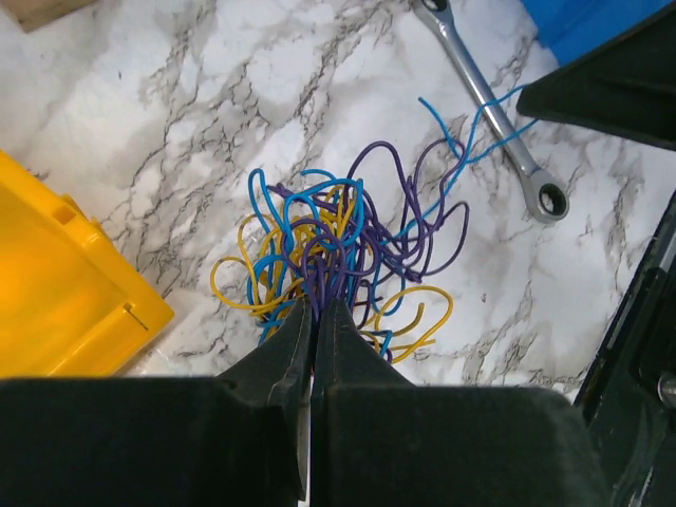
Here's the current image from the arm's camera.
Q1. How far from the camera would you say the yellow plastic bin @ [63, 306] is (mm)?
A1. 228

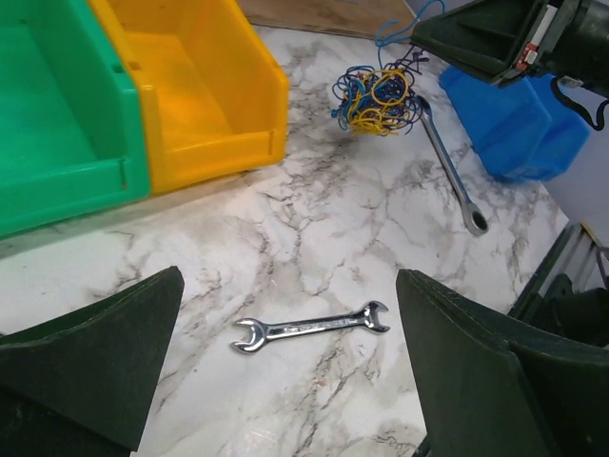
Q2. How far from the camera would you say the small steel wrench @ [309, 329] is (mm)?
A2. 290

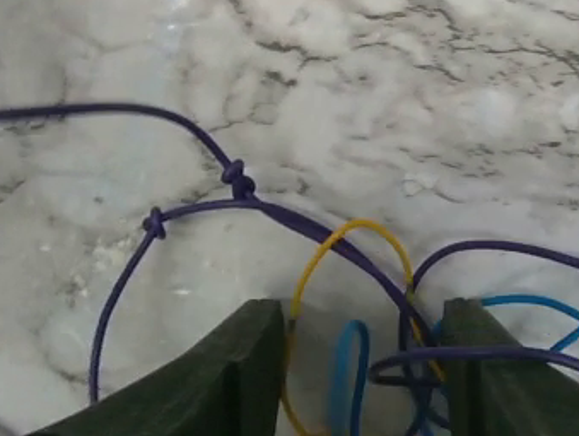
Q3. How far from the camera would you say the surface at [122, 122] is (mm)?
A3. 154

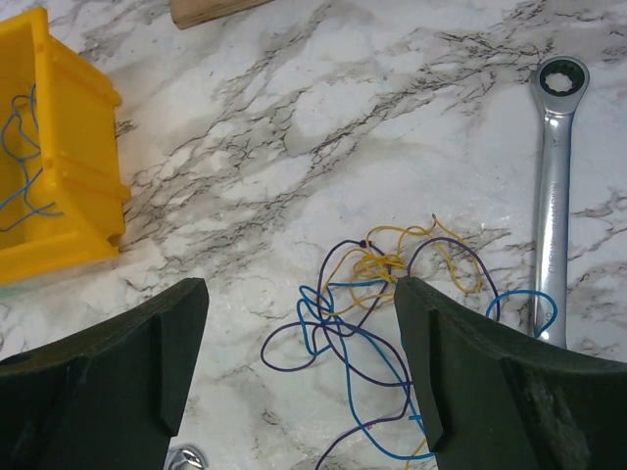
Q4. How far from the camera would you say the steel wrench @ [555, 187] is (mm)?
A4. 241

